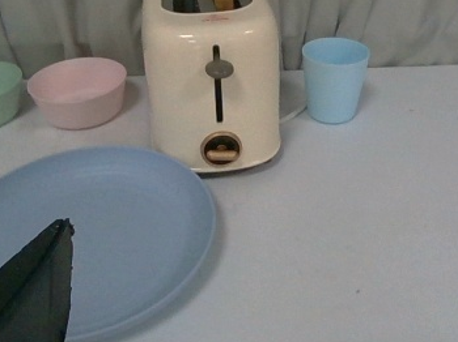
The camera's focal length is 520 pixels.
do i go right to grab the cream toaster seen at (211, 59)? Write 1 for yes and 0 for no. 0
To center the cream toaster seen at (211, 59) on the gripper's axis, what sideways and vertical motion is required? Left by 1.8 centimeters, down by 12.7 centimeters.
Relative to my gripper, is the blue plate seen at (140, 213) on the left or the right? Left.
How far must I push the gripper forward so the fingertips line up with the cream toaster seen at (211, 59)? About 34.7 centimeters.
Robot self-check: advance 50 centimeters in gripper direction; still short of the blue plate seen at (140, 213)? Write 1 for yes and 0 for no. 0
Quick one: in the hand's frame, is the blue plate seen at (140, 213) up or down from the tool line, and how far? Down by 26.3 centimeters.
